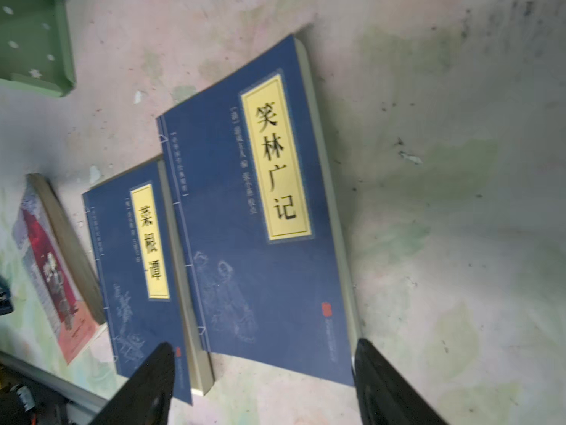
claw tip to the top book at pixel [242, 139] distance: 5 inches.
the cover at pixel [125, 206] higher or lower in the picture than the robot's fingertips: Higher.
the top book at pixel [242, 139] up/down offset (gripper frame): Up by 2 inches.
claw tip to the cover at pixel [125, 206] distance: 8 inches.
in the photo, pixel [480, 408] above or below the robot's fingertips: Below.
